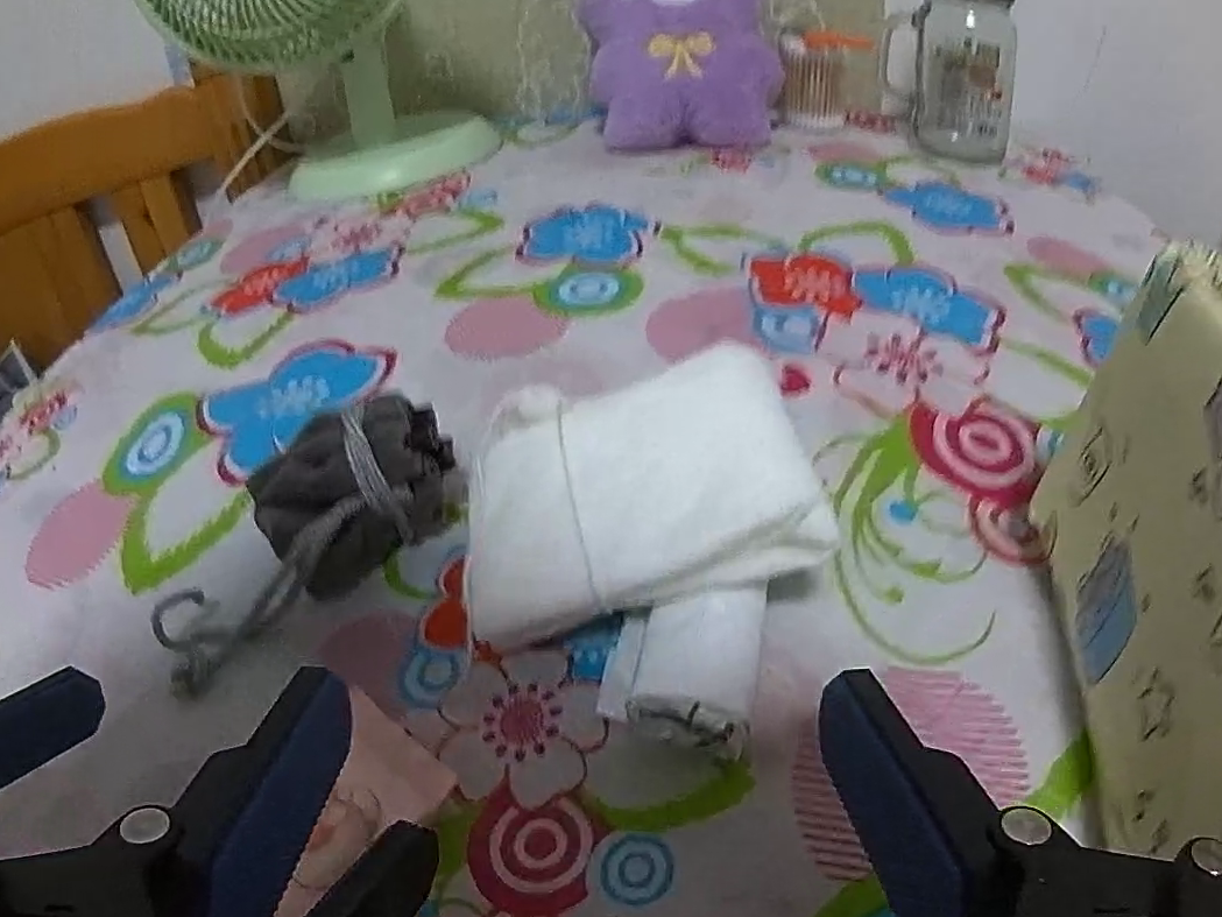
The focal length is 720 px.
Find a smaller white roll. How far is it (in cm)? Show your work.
Pixel: (701, 658)
Opposite edges: (667, 736), (700, 593)
Apparent size = √((700 − 667)² + (736 − 593)²) = 147 px
Actual size ≈ 3.2 cm
Depth = focal length × actual size / apparent size = 720 × 3.2 / 147 = 15.7 cm
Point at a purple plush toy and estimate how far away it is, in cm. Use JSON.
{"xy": [684, 35], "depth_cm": 41.8}
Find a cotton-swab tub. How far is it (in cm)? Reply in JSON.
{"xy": [812, 87], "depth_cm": 46.9}
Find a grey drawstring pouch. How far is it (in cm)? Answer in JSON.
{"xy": [358, 489], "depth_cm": 18.9}
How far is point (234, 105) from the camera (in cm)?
54.4
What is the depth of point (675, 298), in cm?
29.9
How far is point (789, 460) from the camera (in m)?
0.154
